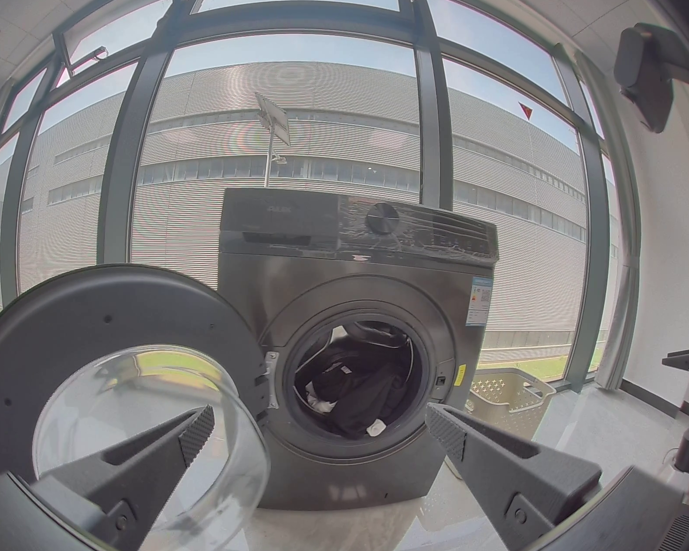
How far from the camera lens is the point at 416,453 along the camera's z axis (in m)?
0.481

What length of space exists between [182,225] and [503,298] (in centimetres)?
163.9

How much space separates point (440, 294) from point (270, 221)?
358mm

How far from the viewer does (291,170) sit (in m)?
0.943

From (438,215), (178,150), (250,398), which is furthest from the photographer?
(178,150)

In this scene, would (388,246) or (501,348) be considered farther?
(501,348)

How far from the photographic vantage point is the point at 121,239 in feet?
2.557

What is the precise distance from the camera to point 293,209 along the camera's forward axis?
38.8 centimetres

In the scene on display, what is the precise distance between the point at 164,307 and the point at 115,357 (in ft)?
0.241

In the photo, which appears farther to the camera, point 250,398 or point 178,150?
point 178,150

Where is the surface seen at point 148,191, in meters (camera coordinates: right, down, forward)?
(-0.956, -0.447, 0.851)

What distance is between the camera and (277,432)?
415mm

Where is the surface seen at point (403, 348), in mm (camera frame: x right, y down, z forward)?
(142, 169, 518)

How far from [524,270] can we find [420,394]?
108.2 cm

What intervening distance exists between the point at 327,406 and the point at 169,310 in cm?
44.6

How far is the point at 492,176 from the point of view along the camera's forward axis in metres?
1.021

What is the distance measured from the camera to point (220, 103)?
882 millimetres

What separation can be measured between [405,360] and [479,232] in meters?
0.332

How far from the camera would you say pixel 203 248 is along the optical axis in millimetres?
905

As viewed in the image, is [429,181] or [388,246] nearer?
[388,246]

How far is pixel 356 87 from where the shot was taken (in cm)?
96.6

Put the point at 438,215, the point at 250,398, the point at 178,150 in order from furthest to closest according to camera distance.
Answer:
the point at 178,150
the point at 438,215
the point at 250,398

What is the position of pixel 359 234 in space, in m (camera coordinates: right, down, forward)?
(0.026, -0.073, 0.405)
